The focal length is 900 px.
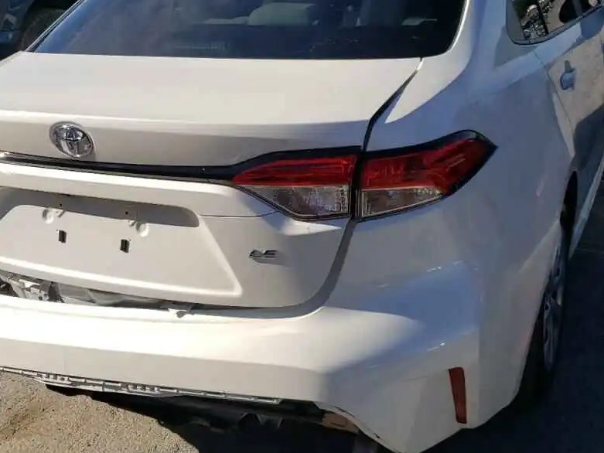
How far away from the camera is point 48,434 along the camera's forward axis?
3.22 m

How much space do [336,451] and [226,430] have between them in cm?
58

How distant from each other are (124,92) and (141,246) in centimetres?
43

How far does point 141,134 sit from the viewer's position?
2272 millimetres

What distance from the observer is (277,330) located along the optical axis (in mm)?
2312

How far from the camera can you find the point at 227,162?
87.3 inches

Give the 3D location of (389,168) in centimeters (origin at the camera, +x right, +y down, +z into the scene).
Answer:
(21, -14, 219)

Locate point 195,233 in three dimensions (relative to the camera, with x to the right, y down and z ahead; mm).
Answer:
(-273, 18, 2313)

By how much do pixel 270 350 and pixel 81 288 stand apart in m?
0.64

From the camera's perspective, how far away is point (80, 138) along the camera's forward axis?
7.73 ft

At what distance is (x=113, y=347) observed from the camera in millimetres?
2442

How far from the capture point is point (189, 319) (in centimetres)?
242

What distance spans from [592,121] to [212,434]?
84.3 inches

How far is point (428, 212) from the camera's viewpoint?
2245mm

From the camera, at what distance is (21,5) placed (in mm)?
6723

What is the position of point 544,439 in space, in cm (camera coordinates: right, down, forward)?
(82, 72, 304)

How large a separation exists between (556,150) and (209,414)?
1422 millimetres

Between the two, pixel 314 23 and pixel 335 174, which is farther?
pixel 314 23

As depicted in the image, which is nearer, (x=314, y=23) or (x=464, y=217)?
(x=464, y=217)

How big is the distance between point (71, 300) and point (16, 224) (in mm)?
268
